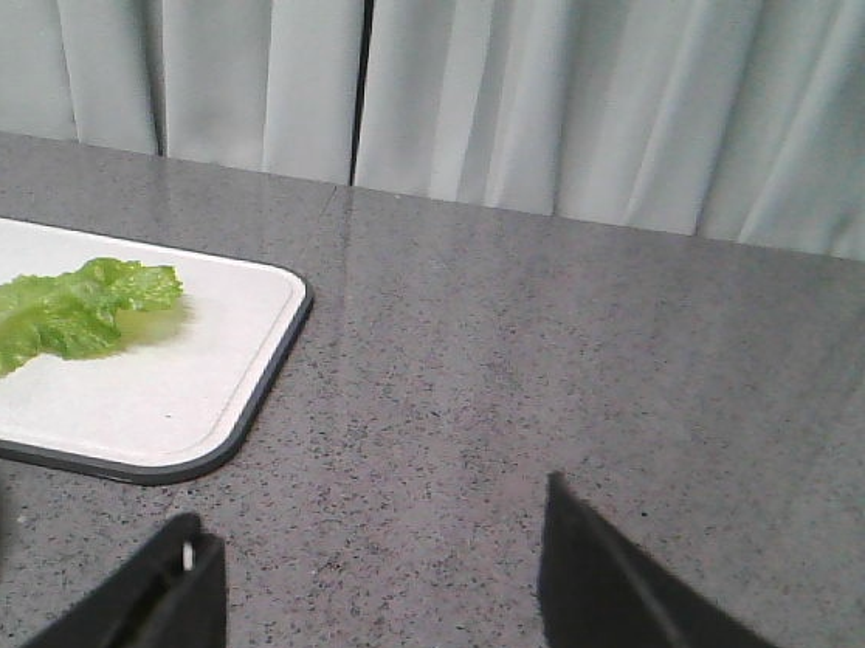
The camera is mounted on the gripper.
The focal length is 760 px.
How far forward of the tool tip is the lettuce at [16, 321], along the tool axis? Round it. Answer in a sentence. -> The forward offset of the lettuce at [16, 321] from the gripper's fingertips along the gripper's axis is 33 cm.
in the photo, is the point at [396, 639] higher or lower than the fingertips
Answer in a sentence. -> The point at [396, 639] is lower in the photo.
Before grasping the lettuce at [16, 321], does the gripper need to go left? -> yes
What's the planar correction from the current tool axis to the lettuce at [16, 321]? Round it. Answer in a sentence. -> The alignment correction needed for the lettuce at [16, 321] in the tool frame is 21 cm to the left and 7 cm down.
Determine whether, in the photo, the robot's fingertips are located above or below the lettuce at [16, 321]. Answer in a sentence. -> In the photo, the robot's fingertips are below the lettuce at [16, 321].
